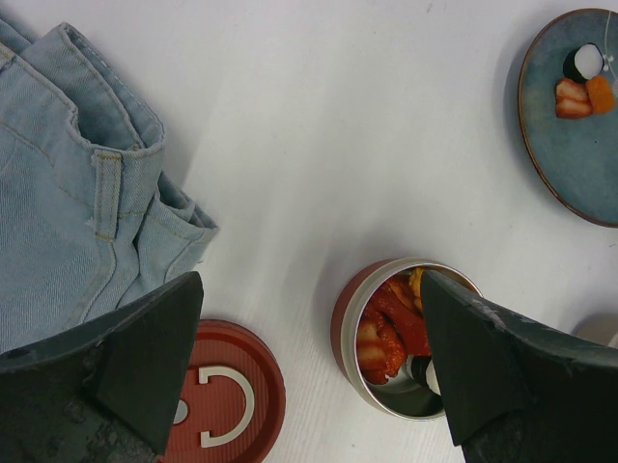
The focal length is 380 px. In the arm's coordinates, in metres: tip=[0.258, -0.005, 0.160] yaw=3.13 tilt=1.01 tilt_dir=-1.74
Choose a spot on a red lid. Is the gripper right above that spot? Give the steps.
Red lid: at (228, 422)
Going straight down, the gripper lands at: (265, 276)
Offset right in the image ≈ -0.027 m
Offset up in the image ≈ -0.100 m
Image right, in the arm's axes = (cos(yaw), sin(yaw)) = (cos(3.13), sin(3.13)) = (-1.000, 0.012)
Image up, in the arm's axes = (-sin(yaw), cos(yaw)) = (-0.012, -1.000)
Move = offset right × image right + offset up × image up = -0.027 × (-1.000, 0.012) + (-0.100) × (-0.012, -1.000) = (0.028, 0.100) m
New position = tip + move = (0.258, -0.005) + (0.028, 0.100) = (0.286, 0.095) m
Distance to move = √(0.028² + 0.100²) = 0.104 m
Lined up (within 0.02 m)? 0.104 ≥ 0.02, so no
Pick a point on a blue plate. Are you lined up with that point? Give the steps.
Blue plate: at (574, 151)
Going straight down, the gripper lands at: (265, 276)
Offset right in the image ≈ 0.297 m
Offset up in the image ≈ 0.117 m
Image right, in the arm's axes = (cos(yaw), sin(yaw)) = (cos(3.13), sin(3.13)) = (-1.000, 0.012)
Image up, in the arm's axes = (-sin(yaw), cos(yaw)) = (-0.012, -1.000)
Move = offset right × image right + offset up × image up = 0.297 × (-1.000, 0.012) + 0.117 × (-0.012, -1.000) = (-0.298, -0.113) m
New position = tip + move = (0.258, -0.005) + (-0.298, -0.113) = (-0.040, -0.118) m
Distance to move = √((-0.298)² + (-0.113)²) = 0.319 m
Lined up (within 0.02 m)? 0.319 ≥ 0.02, so no
